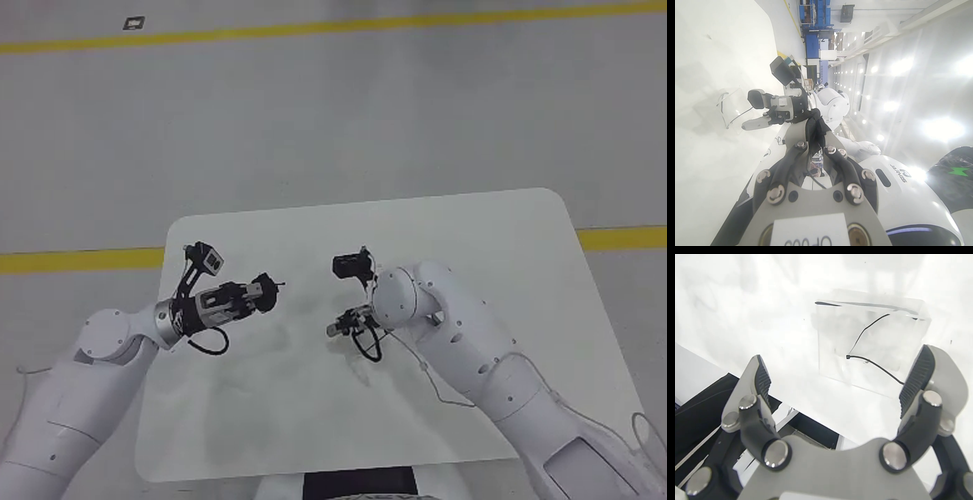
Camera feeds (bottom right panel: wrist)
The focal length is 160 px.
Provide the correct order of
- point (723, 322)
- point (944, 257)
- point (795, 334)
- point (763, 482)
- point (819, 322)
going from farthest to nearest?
point (723, 322), point (795, 334), point (819, 322), point (944, 257), point (763, 482)

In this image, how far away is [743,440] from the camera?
0.08 meters

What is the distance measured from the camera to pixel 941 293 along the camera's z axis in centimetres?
11.1

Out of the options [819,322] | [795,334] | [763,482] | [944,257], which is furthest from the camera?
[795,334]

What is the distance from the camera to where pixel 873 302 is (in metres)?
0.14

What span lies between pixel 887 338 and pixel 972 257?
92 mm

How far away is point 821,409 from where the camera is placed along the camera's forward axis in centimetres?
31.7

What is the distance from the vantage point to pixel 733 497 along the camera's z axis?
75mm

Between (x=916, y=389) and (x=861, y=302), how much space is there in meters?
0.11

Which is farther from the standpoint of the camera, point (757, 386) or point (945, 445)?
point (757, 386)

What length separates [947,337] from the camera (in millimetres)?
132

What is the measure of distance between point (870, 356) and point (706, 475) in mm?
166

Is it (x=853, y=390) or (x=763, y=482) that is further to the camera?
(x=853, y=390)

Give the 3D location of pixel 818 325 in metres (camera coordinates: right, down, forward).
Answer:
(-0.007, -0.068, 0.194)

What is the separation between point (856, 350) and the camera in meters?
0.19

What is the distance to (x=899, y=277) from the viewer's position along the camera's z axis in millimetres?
116

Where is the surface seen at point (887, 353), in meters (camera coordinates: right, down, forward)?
(0.075, -0.028, 0.174)

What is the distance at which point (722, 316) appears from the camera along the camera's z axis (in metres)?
0.27

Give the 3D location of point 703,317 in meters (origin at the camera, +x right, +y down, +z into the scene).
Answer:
(-0.225, -0.114, 0.292)

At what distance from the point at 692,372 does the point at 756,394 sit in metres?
3.02

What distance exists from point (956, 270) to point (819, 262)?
0.398 feet

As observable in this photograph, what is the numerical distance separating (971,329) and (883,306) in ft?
0.26
